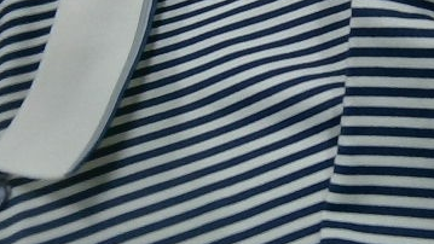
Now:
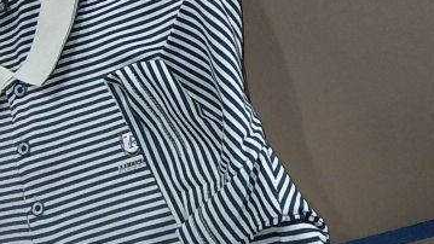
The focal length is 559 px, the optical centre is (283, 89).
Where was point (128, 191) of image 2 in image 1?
out of view
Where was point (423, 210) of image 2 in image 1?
out of view
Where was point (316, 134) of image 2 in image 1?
out of view
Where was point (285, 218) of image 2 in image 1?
out of view
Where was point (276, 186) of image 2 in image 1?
out of view
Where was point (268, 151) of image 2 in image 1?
out of view
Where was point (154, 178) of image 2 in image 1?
out of view
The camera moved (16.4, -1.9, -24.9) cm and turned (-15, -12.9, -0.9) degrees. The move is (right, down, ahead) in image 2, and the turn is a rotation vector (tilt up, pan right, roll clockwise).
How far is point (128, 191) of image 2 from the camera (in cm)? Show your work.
Same point in image 1: out of view, so can't triangulate
Depth by eye ≈ 41.7 cm
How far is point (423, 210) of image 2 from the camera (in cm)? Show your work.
Same point in image 1: out of view, so can't triangulate
Depth by eye ≈ 33.9 cm
